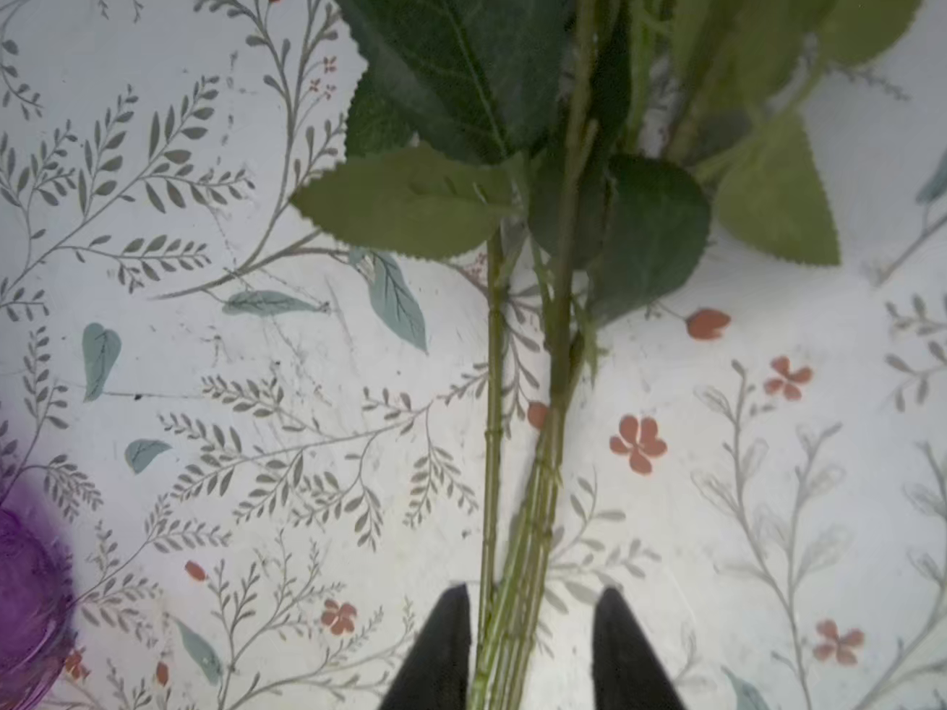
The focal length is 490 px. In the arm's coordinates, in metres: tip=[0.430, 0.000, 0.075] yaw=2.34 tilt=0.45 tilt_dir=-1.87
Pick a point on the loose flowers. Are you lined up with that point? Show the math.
Loose flowers: pixel (558, 336)
Where the gripper would land: (572, 491)
Gap right in the image ≈ -0.003 m
Gap up in the image ≈ 0.047 m
Image right, in the arm's axes = (cos(yaw), sin(yaw)) = (cos(2.34), sin(2.34)) = (-0.696, 0.718)
Image up, in the arm's axes = (-sin(yaw), cos(yaw)) = (-0.718, -0.696)
Move = gap right · image right + gap up · image up = -0.003 · (-0.696, 0.718) + 0.047 · (-0.718, -0.696) = (-0.032, -0.035) m
New position = tip + move = (0.430, 0.000) + (-0.032, -0.035) = (0.398, -0.035) m
Length of the move = √((-0.032)² + (-0.035)²) = 0.047 m
Lined up (within 0.02 m)? 0.047 ≥ 0.02, so no
